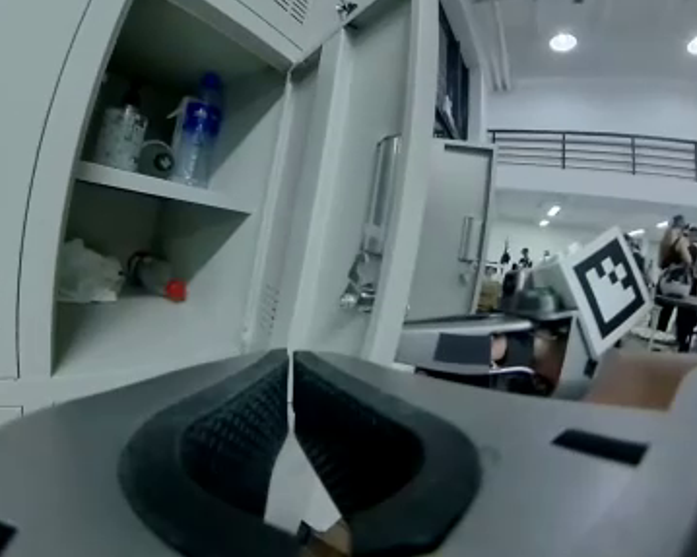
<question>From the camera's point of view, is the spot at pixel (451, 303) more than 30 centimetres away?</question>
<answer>yes</answer>
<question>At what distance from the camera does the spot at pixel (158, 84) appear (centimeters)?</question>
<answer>41.9 centimetres</answer>
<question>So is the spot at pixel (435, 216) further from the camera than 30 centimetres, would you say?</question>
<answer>yes</answer>
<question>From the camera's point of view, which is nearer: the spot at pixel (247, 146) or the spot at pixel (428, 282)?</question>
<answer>the spot at pixel (247, 146)</answer>
